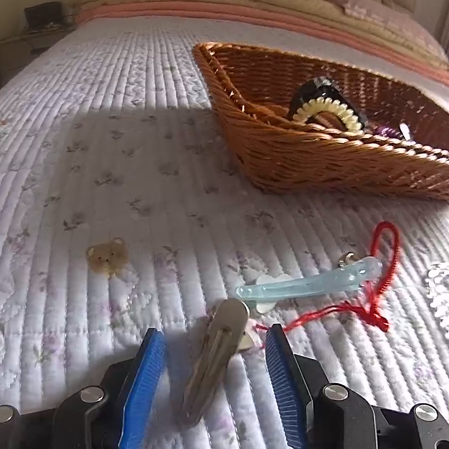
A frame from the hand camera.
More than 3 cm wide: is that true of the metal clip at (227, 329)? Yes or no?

No.

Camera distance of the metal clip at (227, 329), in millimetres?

124 mm.

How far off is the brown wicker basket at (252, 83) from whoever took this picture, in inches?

10.5 in.

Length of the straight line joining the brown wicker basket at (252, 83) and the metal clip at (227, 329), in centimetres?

24.6 cm.

